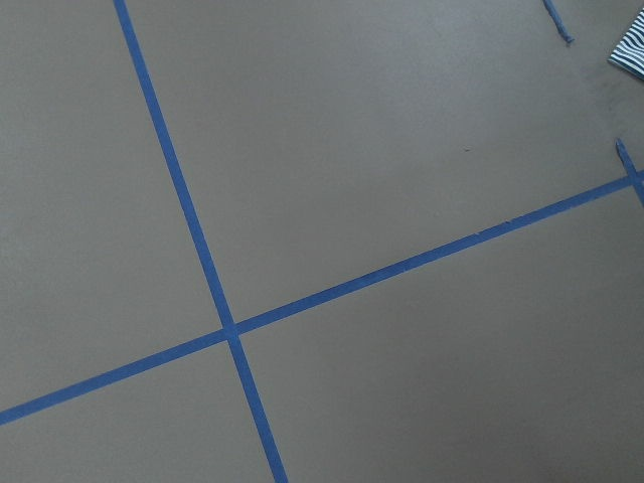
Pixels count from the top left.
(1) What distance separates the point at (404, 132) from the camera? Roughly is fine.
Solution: 0.44 m
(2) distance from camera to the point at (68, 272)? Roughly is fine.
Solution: 0.40 m
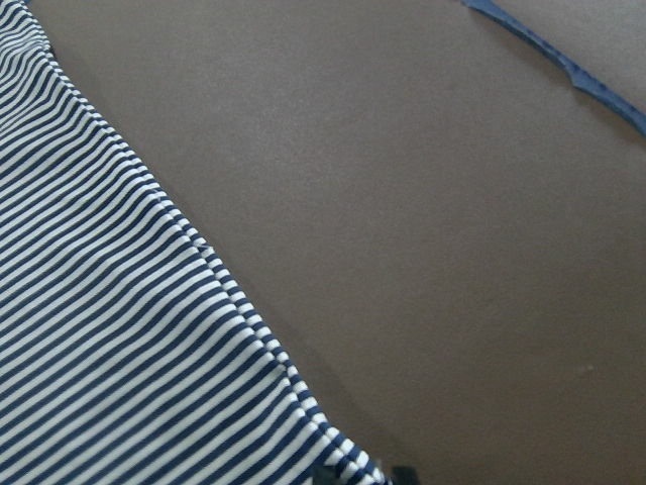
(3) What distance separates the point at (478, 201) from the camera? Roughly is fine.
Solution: 0.19 m
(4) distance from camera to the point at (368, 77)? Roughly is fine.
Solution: 0.22 m
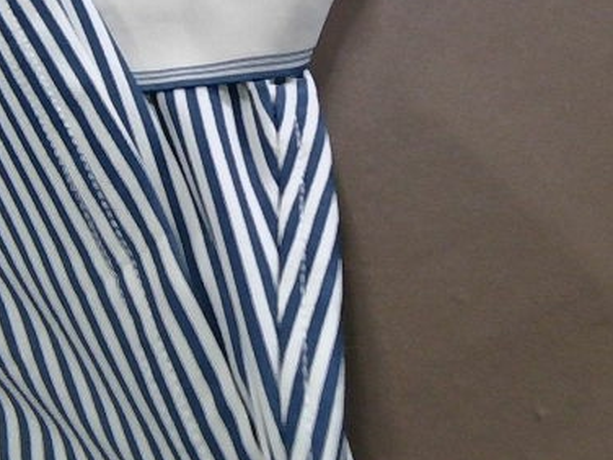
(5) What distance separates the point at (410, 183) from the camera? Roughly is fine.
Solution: 0.22 m
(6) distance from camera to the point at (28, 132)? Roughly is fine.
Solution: 0.22 m
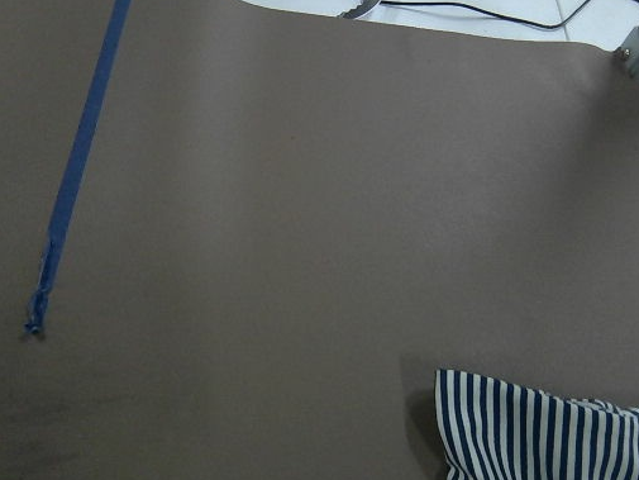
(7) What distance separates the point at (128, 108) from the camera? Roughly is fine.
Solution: 0.36 m
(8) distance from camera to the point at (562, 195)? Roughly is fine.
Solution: 0.37 m
